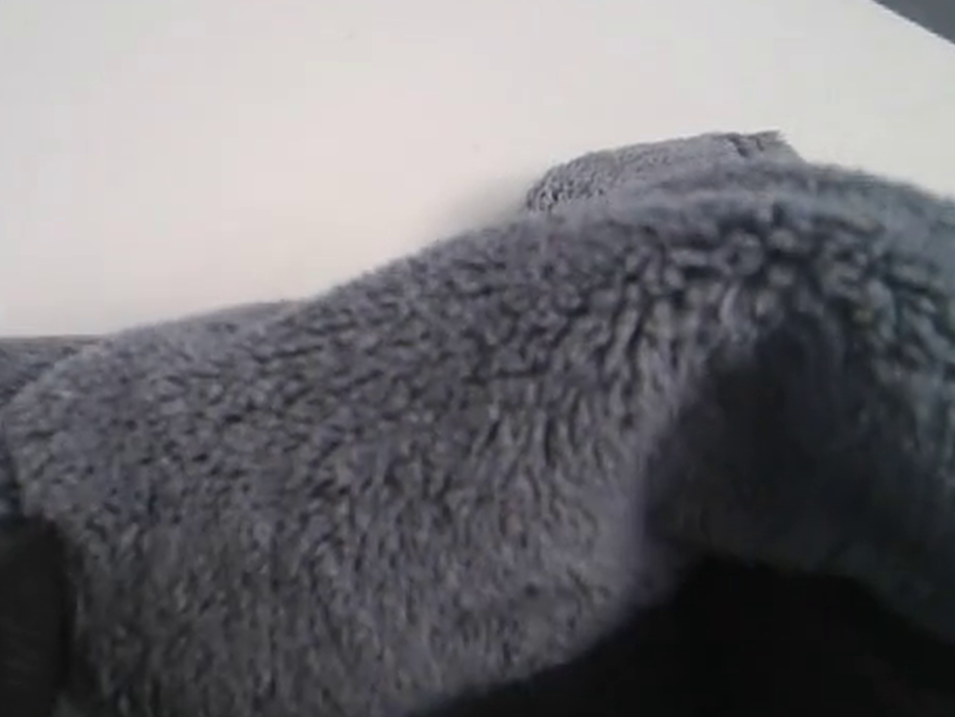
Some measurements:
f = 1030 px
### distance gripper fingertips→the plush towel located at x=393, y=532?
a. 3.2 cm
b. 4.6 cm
a

